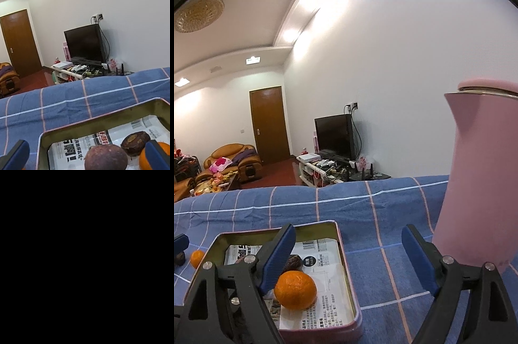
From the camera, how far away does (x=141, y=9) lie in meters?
1.011

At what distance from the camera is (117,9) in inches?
48.84

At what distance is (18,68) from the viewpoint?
3.868 meters

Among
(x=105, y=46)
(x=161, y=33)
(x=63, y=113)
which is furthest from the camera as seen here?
(x=105, y=46)

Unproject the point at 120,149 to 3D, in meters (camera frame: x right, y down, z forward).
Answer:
(0.039, 0.070, 0.138)

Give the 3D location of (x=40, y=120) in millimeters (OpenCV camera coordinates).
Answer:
(-85, 66, 250)

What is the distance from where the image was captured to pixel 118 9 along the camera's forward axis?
122.9cm

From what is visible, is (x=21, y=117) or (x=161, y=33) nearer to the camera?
(x=21, y=117)

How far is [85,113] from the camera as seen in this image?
0.247 metres

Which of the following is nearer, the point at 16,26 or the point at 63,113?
the point at 63,113

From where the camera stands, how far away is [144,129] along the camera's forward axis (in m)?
0.206

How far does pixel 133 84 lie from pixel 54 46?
9.773 ft

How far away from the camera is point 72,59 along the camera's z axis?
6.801 ft

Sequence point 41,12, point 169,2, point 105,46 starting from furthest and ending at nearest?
point 41,12, point 105,46, point 169,2

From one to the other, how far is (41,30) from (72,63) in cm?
193.0

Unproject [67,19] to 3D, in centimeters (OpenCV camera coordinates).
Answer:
(-28.0, -108.7, 210.8)

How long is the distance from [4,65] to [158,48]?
355.9 centimetres

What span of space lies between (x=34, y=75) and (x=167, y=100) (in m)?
4.122

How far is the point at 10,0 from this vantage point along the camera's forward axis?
327.7cm

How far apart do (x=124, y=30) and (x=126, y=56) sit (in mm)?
281

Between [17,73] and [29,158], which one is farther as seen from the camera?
[17,73]

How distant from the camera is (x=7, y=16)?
11.056ft

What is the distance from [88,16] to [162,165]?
72.95 inches
